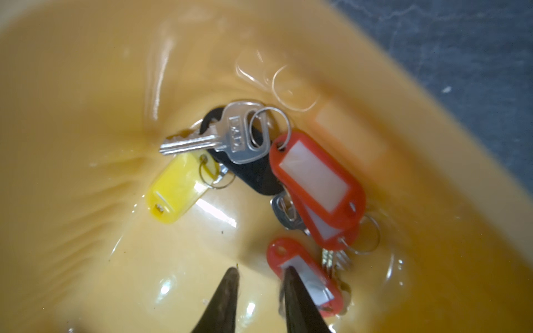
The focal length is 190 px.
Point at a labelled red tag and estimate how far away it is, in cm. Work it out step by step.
Pixel: (315, 178)
Endpoints: (290, 136), (348, 229)
Span in pixels = sqrt((348 - 290)**2 + (229 - 136)**2) = 110 px
Real span ~ 4.6 cm
Distance = focal length * real span / span in pixels = 190 * 4.6 / 110 = 7.9 cm
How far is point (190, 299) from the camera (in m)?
0.117
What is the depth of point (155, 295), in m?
0.120
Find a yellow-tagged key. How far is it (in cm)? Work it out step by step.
Pixel: (178, 188)
Endpoints: (164, 170), (197, 199)
Span in pixels = sqrt((197 - 164)**2 + (199 - 170)**2) = 44 px
Real span ~ 2.1 cm
Distance = focal length * real span / span in pixels = 190 * 2.1 / 44 = 9.1 cm
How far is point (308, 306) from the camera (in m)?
0.067
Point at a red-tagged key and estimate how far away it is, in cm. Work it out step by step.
Pixel: (287, 253)
Endpoints: (272, 241), (337, 313)
Span in pixels = sqrt((337 - 272)**2 + (313 - 241)**2) = 97 px
Real span ~ 4.7 cm
Distance = focal length * real span / span in pixels = 190 * 4.7 / 97 = 9.2 cm
